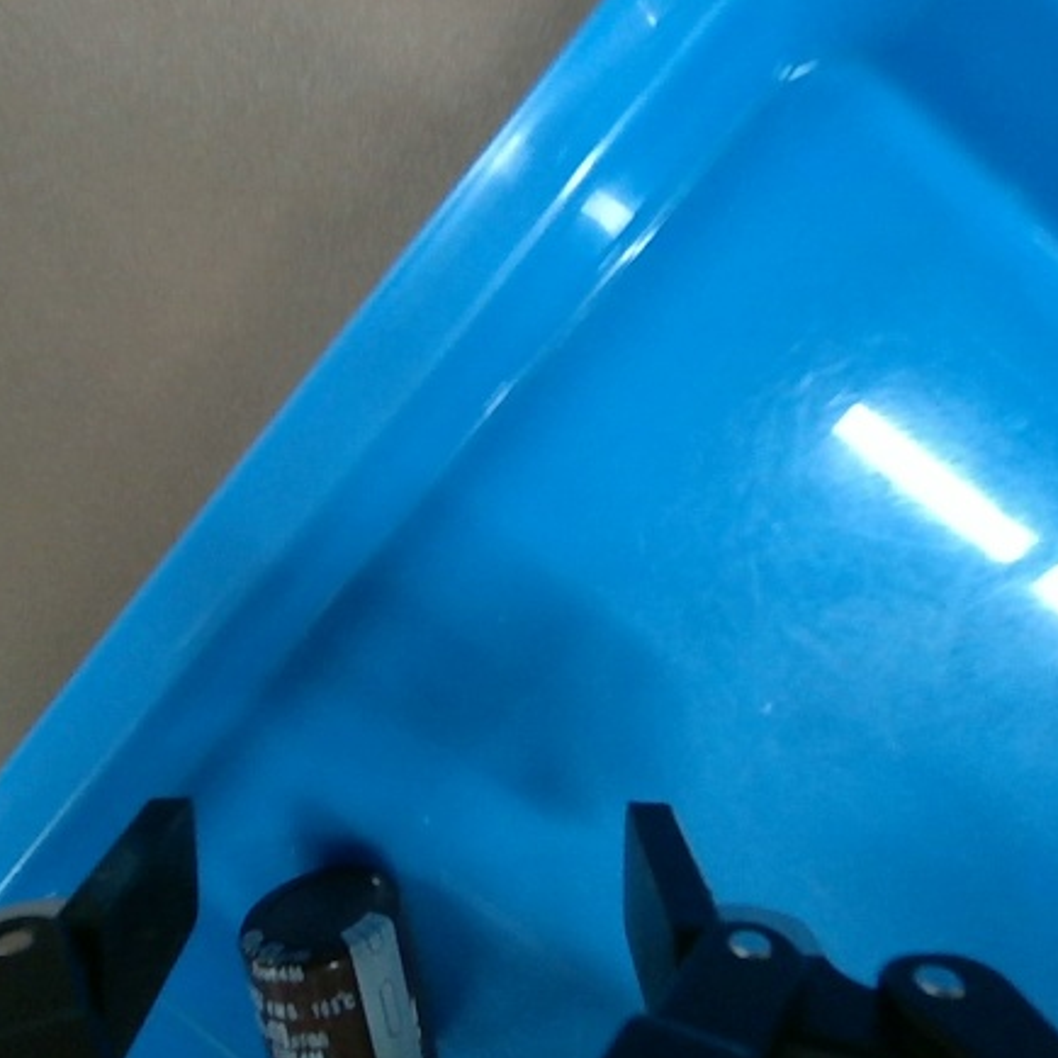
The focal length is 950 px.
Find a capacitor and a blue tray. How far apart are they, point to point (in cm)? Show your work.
Capacitor: pixel (327, 947), depth ≈ 15.4 cm
Blue tray: pixel (760, 473), depth ≈ 15.9 cm
Difference in the image plane ≈ 10.6 cm
Depth difference = 15.9 − 15.4 = 0.5 cm
Total distance = √(difference in the image plane² + depth difference²) = √(10.6² + 0.5²) = 10.6 cm
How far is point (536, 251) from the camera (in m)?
0.130
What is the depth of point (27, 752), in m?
0.149
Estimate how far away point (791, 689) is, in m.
0.166
